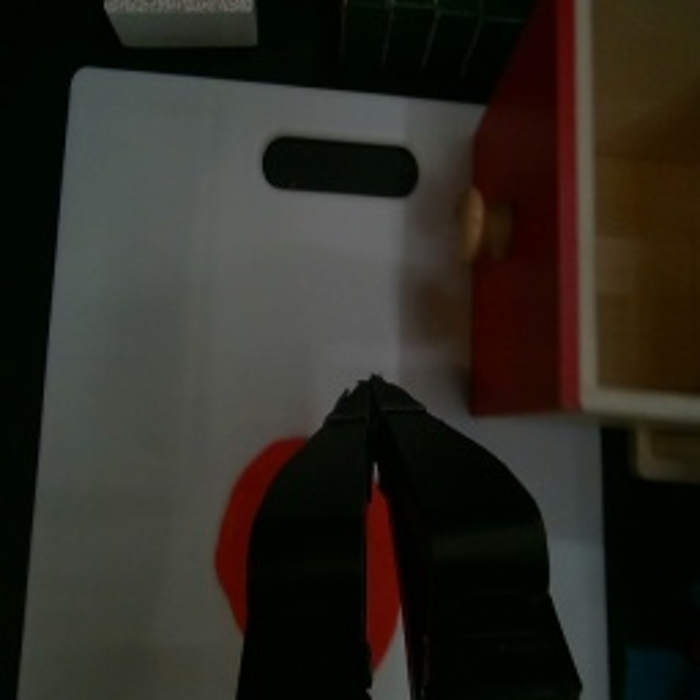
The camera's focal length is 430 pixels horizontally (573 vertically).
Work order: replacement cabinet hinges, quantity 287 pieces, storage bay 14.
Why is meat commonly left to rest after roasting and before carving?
Resting helps the meat retain more of its juices when it is carved.
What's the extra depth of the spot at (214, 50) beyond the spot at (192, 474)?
33 mm.
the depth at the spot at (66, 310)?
209 mm.
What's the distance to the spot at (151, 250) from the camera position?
215 mm.
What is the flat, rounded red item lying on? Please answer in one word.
Board
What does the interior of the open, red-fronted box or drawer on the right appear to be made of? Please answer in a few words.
Light brown wood
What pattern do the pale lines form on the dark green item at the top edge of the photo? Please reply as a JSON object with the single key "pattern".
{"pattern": "grid"}
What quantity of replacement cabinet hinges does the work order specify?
The work order specifies 287 pieces.
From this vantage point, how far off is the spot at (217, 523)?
202 mm.
